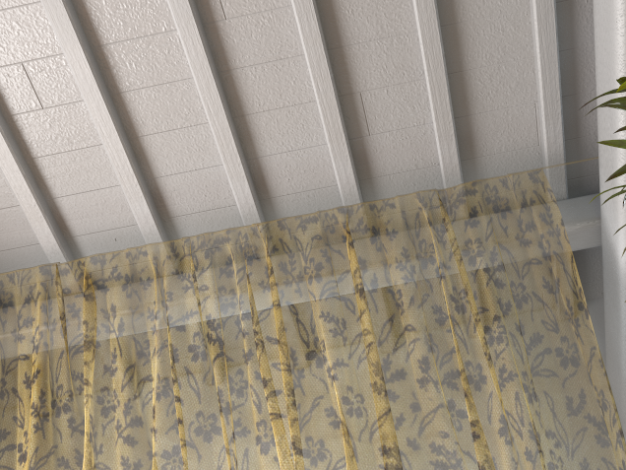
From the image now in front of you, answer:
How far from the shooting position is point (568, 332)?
32.8 ft

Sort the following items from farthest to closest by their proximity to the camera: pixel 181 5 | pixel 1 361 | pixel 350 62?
pixel 1 361 > pixel 350 62 > pixel 181 5

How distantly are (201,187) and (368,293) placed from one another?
782 cm

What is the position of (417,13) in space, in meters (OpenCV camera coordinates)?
(0.38, -0.80, 3.12)

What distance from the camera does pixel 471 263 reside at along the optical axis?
10468 millimetres

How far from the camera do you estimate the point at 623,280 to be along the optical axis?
3.27 meters

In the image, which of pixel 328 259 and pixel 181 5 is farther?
pixel 328 259

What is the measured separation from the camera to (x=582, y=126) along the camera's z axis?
11.5 ft

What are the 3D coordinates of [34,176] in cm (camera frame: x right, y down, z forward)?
(-113, -24, 360)

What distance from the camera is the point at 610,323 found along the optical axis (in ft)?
11.9

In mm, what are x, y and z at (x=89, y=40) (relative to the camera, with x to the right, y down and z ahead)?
(-825, -716, 3239)

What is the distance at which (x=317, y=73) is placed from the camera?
3264 millimetres

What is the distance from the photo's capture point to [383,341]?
1123cm

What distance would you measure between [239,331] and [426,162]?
8.72 m

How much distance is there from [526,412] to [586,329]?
116cm

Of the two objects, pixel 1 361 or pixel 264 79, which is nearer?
pixel 264 79

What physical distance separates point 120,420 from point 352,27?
9702 mm

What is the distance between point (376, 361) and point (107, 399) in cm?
659

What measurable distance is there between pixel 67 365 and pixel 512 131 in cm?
1033

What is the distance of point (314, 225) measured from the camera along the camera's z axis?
38.2 feet

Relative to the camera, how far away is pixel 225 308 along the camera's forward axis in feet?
39.2

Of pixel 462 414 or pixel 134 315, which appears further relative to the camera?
pixel 134 315

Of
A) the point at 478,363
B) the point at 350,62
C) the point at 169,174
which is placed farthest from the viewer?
the point at 478,363
